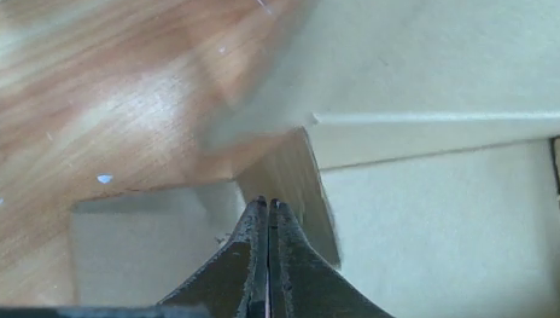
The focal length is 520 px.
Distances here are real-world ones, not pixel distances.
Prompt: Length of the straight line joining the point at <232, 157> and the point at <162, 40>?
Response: 45 millimeters

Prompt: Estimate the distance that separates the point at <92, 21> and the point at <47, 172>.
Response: 44 millimeters

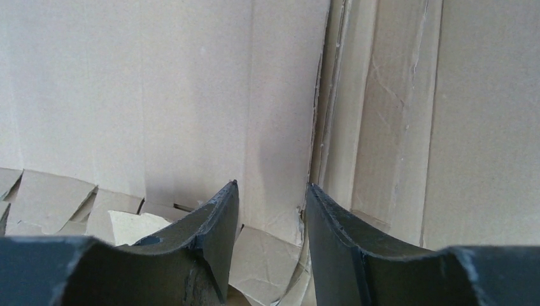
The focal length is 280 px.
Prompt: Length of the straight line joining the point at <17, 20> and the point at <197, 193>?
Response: 204 millimeters

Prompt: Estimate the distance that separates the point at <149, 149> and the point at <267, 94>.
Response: 114 millimeters

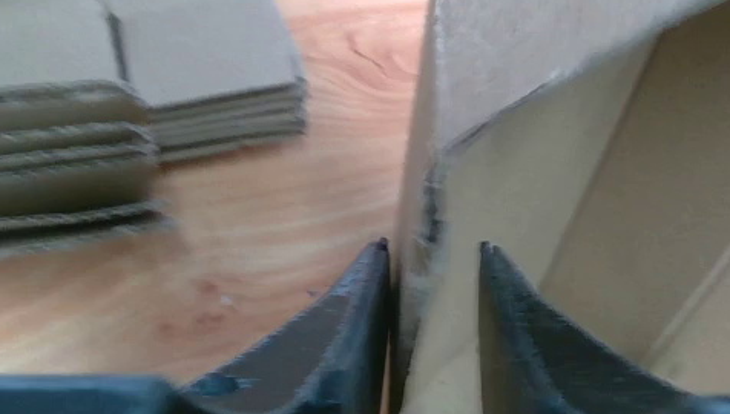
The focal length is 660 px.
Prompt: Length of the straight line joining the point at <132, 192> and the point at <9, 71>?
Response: 65 millimeters

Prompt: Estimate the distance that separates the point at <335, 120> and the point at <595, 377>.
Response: 218 millimeters

